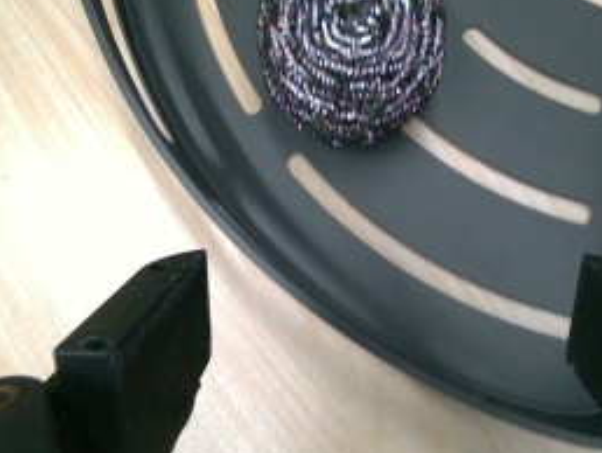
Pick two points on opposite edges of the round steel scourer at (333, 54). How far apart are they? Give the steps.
Actual size ≈ 5.7 cm
Opposite edges: (260, 54), (442, 54)
Apparent size = 442 − 260 = 182 px
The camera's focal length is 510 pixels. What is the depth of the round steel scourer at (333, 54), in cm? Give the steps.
Depth = focal length × actual size / apparent size = 510 × 5.7 / 182 = 16.0 cm
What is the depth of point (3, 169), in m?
0.19
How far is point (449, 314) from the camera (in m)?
0.18
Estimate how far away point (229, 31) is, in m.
0.19
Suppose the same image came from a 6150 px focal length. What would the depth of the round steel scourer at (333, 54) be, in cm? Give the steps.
Depth = focal length × actual size / apparent size = 6150 × 5.7 / 182 = 192.6 cm
